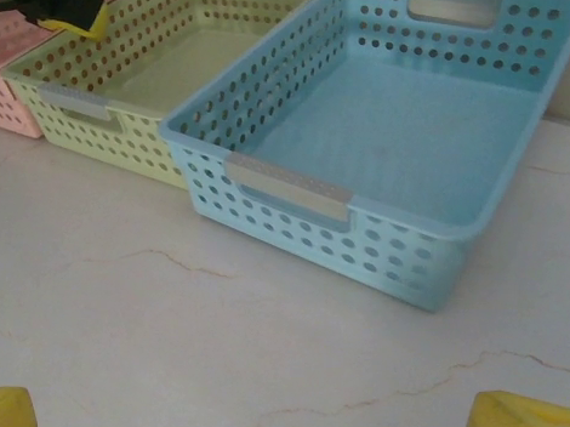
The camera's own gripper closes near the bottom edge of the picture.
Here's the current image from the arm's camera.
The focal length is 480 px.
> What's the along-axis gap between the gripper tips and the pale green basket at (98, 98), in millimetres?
Around 306 millimetres to go.
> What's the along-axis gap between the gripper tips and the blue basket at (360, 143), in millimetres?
Around 331 millimetres to go.
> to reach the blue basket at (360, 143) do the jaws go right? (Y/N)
Y.
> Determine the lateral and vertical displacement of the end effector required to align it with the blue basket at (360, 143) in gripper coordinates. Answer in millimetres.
Go 95 millimetres right and 36 millimetres down.
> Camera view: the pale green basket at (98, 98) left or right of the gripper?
My answer: left.
